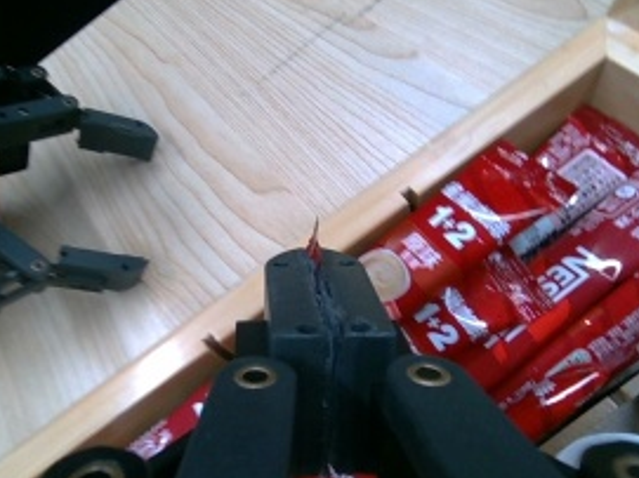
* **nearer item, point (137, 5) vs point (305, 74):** Point (305, 74)
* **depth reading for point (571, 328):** 14 centimetres
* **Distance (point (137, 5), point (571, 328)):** 34 centimetres
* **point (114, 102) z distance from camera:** 31 centimetres
